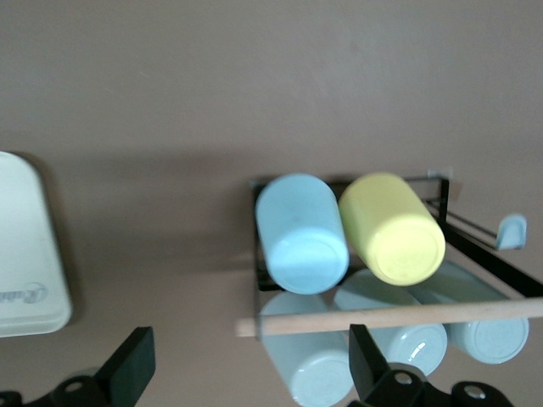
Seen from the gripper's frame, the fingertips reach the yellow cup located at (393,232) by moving 9.1 centimeters right, 4.0 centimeters up and 6.2 centimeters forward.
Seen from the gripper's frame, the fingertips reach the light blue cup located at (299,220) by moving 2.7 centimeters right, 4.7 centimeters up and 6.6 centimeters forward.
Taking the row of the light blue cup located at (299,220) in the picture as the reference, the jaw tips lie below it.
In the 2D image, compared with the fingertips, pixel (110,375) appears lower.
